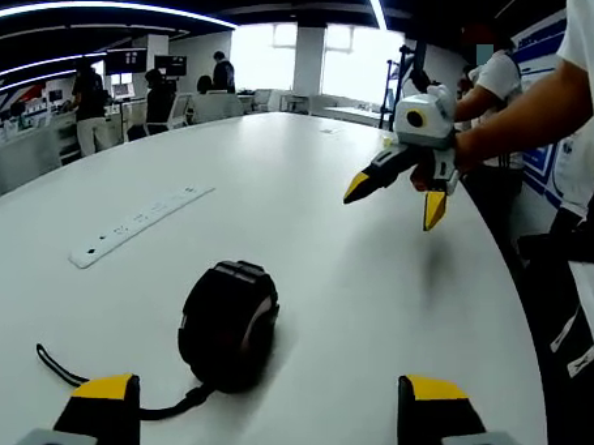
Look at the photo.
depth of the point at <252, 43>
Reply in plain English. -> It's 528.0 cm away.
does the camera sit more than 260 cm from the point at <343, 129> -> No
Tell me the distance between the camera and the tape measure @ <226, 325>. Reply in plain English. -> The depth is 15.2 cm.
